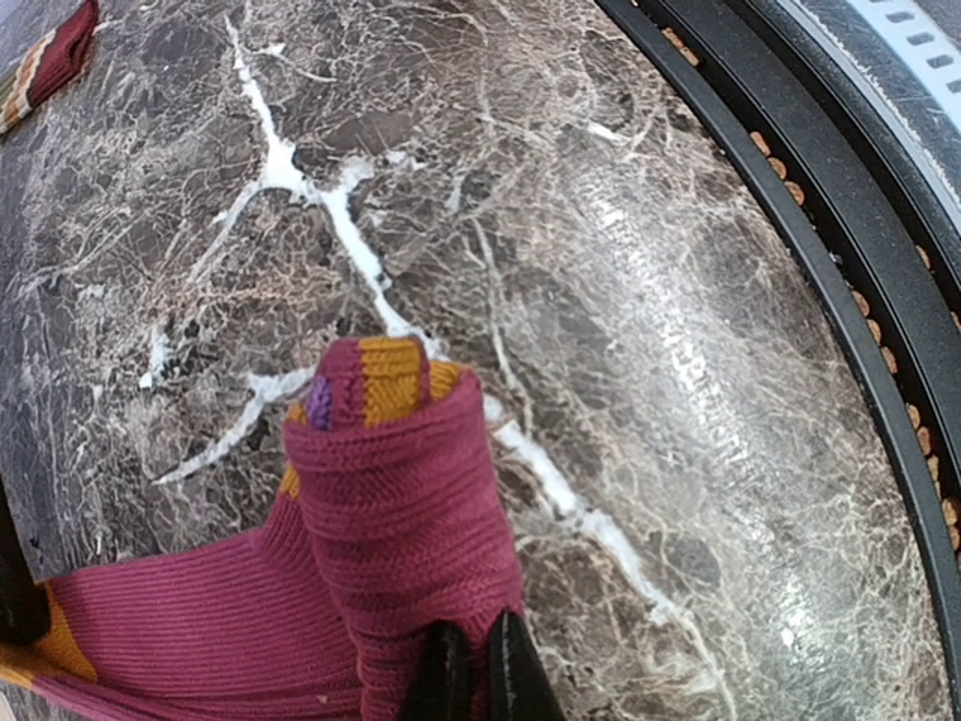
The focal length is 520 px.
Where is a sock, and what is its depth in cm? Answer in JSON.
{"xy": [412, 541], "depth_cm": 8.4}
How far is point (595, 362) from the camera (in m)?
0.11
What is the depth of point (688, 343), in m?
0.11
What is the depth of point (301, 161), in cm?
13.9
